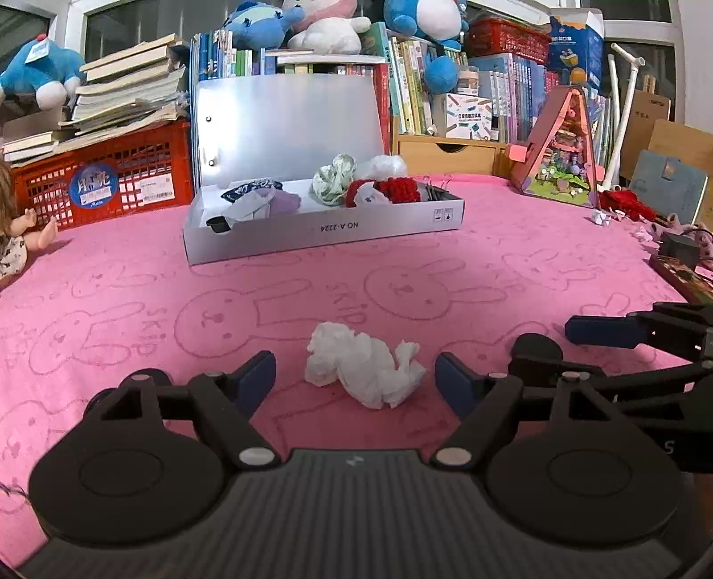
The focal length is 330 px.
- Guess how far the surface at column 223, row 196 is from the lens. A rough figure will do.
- Roughly 39 centimetres from the viewpoint.
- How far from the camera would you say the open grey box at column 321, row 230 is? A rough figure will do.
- About 31 centimetres from the camera.
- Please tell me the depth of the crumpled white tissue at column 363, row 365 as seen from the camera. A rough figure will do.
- It's 14 centimetres away.
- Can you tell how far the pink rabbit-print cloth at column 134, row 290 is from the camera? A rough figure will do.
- Looks like 24 centimetres.
